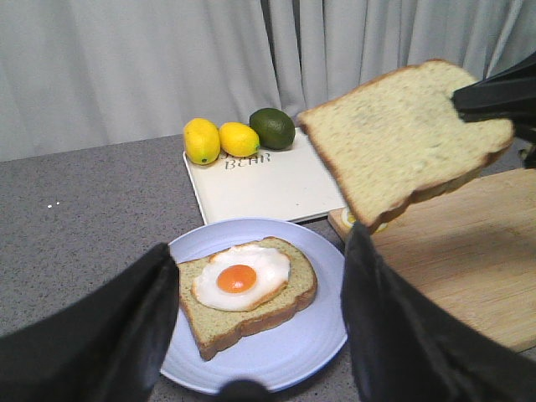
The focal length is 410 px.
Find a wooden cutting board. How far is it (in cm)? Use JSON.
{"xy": [462, 244], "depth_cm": 47.5}
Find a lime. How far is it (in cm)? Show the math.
Position in the image: (272, 125)
Endpoints: (263, 109), (284, 147)
Size in pixels = √((284 - 263)² + (147 - 109)²) = 43 px
Physical size ≈ 7.6 cm
Distance = focal length × physical size / size in pixels = 410 × 7.6 / 43 = 72.5 cm
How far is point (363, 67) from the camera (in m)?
0.865
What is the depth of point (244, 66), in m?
0.782
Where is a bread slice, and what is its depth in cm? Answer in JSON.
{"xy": [395, 146], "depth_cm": 30.9}
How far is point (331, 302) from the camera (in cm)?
42.3
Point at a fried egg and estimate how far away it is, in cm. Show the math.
Position in the image: (246, 275)
Endpoints: (196, 277), (288, 277)
Size in pixels = 288 - 196 = 92 px
Physical size ≈ 9.5 cm
Distance = focal length × physical size / size in pixels = 410 × 9.5 / 92 = 42.3 cm
